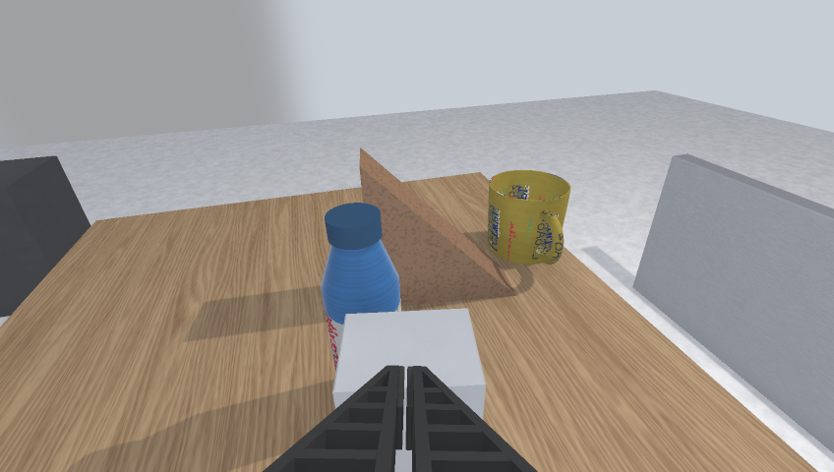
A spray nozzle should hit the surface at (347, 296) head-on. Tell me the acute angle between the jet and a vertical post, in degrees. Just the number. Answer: 71
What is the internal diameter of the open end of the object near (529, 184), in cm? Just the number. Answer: 8.0
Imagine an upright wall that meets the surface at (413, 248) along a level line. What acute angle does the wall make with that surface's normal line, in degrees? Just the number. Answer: 90
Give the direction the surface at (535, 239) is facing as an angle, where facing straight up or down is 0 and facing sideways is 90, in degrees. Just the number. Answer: 87
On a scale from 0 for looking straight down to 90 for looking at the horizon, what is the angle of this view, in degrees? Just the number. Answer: 60
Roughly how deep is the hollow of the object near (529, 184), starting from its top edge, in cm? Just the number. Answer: 6.8
